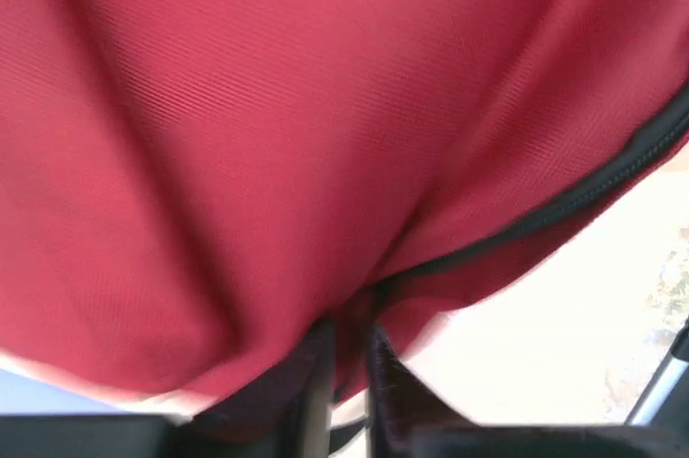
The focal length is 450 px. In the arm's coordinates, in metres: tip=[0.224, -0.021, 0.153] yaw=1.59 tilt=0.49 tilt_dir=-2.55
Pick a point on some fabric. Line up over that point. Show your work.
Fabric: at (233, 152)
Where the gripper would land: (368, 299)
Error right in the image ≈ -0.035 m
Error up in the image ≈ 0.057 m
Image right, in the arm's axes = (cos(yaw), sin(yaw)) = (cos(1.59), sin(1.59)) = (-0.019, 1.000)
Image up, in the arm's axes = (-sin(yaw), cos(yaw)) = (-1.000, -0.019)
Move = error right × image right + error up × image up = -0.035 × (-0.019, 1.000) + 0.057 × (-1.000, -0.019) = (-0.056, -0.036) m
Goal = tip + move = (0.224, -0.021) + (-0.056, -0.036) = (0.168, -0.057) m
Distance to move = √((-0.056)² + (-0.036)²) = 0.067 m
Lined up before moving (within 0.02 m)? 0.067 ≥ 0.02, so no
